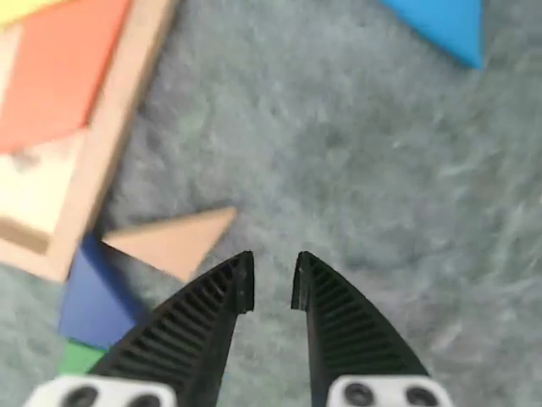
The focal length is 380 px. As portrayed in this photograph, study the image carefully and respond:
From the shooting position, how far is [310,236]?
0.493 feet

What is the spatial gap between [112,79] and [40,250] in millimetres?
72

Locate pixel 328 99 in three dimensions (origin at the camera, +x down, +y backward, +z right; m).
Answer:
(-0.034, -0.132, 0.021)

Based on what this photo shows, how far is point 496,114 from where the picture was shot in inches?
5.22

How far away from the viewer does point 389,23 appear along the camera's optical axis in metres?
0.123

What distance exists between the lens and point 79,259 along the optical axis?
5.63 inches

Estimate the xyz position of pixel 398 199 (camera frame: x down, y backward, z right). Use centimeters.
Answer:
(0.0, -14.4, 4.9)

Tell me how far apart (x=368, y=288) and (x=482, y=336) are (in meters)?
0.055

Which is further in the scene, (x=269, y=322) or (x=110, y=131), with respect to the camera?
(x=269, y=322)

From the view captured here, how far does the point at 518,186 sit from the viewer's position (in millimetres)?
141

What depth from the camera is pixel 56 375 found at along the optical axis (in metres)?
0.177

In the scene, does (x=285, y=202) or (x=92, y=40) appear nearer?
(x=92, y=40)

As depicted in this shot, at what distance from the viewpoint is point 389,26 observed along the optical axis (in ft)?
0.404

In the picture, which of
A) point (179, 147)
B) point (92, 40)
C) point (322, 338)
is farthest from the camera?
point (179, 147)

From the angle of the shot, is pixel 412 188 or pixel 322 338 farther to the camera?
pixel 412 188

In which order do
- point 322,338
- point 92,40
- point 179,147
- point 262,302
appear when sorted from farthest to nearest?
point 262,302 → point 179,147 → point 92,40 → point 322,338

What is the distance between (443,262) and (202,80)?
0.374 ft

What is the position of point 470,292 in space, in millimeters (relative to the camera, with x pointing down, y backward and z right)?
(38, -157, 83)

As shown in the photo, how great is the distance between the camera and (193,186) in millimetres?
143

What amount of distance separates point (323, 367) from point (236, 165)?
0.258ft

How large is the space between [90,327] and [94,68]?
0.101 metres

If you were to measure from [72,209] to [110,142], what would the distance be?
1.17 inches

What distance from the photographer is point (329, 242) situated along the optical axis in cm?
15.1
